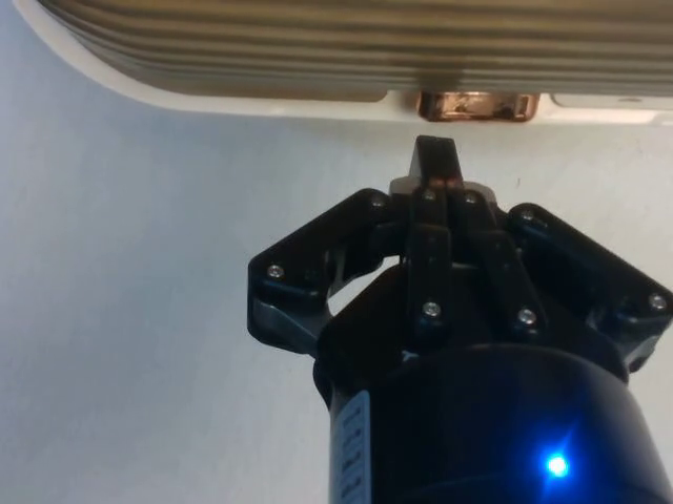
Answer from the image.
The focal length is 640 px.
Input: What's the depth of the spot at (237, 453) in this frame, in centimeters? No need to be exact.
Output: 49
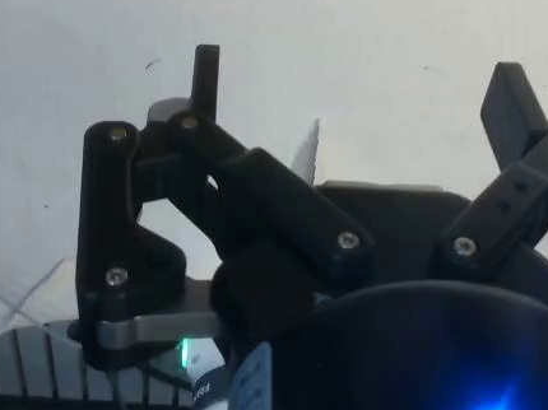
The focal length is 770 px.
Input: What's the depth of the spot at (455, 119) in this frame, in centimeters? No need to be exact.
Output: 68
